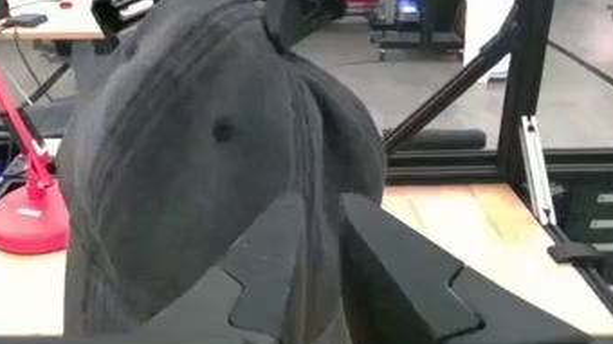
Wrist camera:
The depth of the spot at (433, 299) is 0.069 metres.
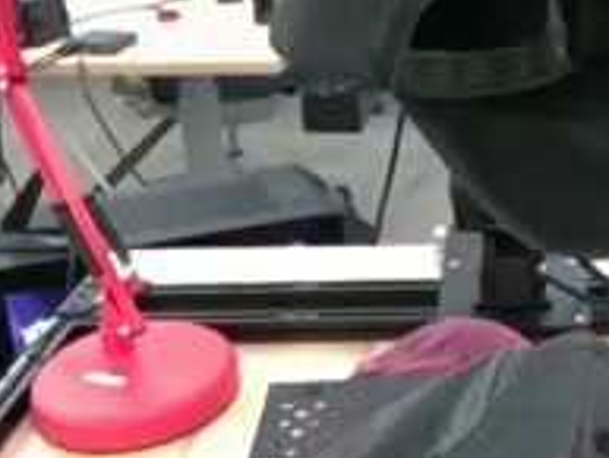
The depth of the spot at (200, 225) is 1.516 metres.
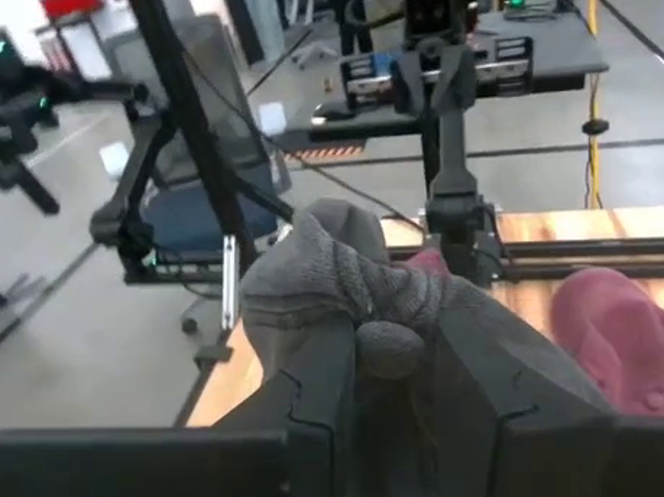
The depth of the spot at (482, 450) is 0.068 metres.
